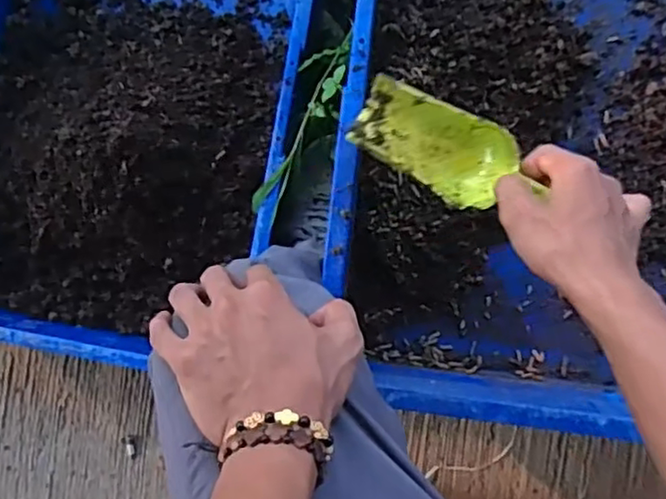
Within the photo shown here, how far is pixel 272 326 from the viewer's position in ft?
1.265

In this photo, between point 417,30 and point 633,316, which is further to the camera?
point 417,30

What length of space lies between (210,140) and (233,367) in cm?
51.3

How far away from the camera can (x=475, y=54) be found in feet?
2.170

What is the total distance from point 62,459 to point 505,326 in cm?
64.4

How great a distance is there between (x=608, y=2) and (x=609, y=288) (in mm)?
421

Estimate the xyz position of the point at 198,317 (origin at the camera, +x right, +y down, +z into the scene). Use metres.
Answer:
(-0.084, 0.042, 0.401)

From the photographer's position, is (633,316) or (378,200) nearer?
(633,316)

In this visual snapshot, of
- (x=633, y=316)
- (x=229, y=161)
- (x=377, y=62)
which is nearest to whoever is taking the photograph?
(x=633, y=316)

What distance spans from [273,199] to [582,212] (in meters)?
0.416

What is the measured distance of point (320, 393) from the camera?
1.230 ft

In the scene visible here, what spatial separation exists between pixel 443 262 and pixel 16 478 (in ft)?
2.253

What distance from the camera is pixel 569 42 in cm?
69.5

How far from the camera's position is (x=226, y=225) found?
86.1 centimetres

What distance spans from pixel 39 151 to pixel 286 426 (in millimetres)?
617

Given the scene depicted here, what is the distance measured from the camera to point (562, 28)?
2.283 ft

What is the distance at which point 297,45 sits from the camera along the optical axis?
0.801 meters

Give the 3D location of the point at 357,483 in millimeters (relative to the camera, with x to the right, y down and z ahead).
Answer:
(13, 138, 391)

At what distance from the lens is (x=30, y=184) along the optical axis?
81.8 centimetres

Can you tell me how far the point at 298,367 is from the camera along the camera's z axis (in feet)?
1.224

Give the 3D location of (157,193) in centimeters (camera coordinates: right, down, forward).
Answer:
(-22.0, -6.9, 80.2)

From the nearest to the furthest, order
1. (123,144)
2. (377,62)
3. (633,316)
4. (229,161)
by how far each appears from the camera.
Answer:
(633,316) < (377,62) < (123,144) < (229,161)
